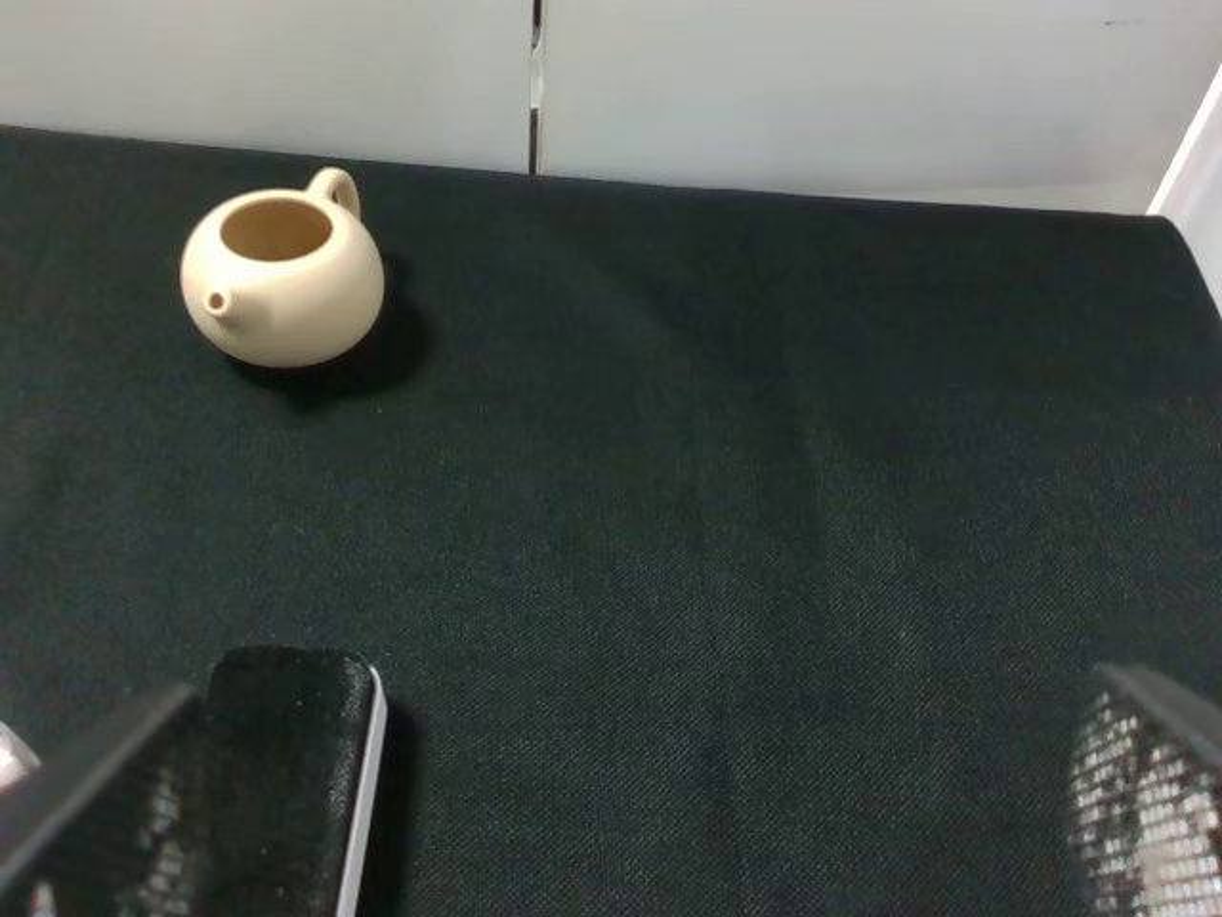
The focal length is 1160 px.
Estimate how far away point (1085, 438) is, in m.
0.54
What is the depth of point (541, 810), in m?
0.40
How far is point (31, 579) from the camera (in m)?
0.44
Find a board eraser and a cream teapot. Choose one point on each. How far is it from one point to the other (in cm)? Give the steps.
Board eraser: at (275, 772), depth ≈ 36.5 cm
Cream teapot: at (283, 279), depth ≈ 48.3 cm
Gap in the image plane ≈ 17.5 cm
Depth gap = 48.3 - 36.5 = 11.8 cm
Straight-line distance = √(gap in the image plane² + depth gap²) = √(17.5² + 11.8²) = 21.1 cm
